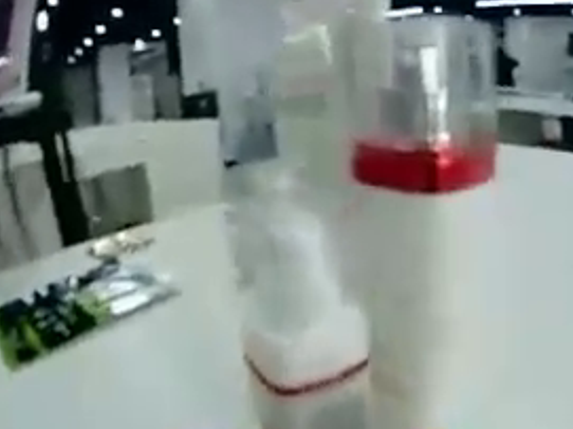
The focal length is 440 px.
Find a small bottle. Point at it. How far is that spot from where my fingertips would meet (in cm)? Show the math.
Where the fingertips would meet: pixel (372, 427), depth ≈ 12.8 cm
Small bottle: pixel (303, 328), depth ≈ 9.7 cm
Ahead = object depth − fingertip depth = 9.7 − 12.8 = -3.1 cm
Right of the fingertips ≈ -1.8 cm
Down from the fingertips ≈ -3.7 cm
Total distance = √(ahead² + right² + down²) = √((-3.1)² + (-1.8)² + (-3.7)²) = 5.2 cm
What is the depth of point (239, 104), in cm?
421.6
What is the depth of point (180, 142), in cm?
186.7
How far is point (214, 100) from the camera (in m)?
4.21
